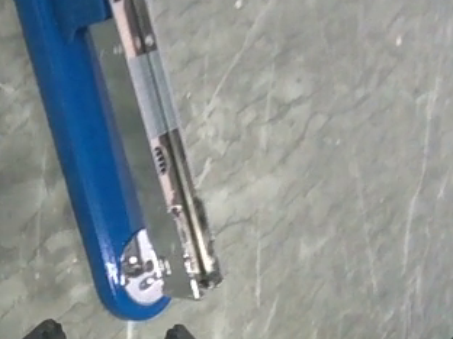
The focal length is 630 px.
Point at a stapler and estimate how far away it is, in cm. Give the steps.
Pixel: (98, 126)
Edge pixels: (48, 119), (168, 86)
Size in pixels = √((168 - 48)² + (119 - 86)²) = 124 px
Real size ≈ 4.0 cm
Distance from the camera = focal length · real size / size in pixels = 630 · 4.0 / 124 = 20.3 cm
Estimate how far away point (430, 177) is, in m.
0.389
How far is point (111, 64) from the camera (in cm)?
18.8
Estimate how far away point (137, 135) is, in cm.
19.7
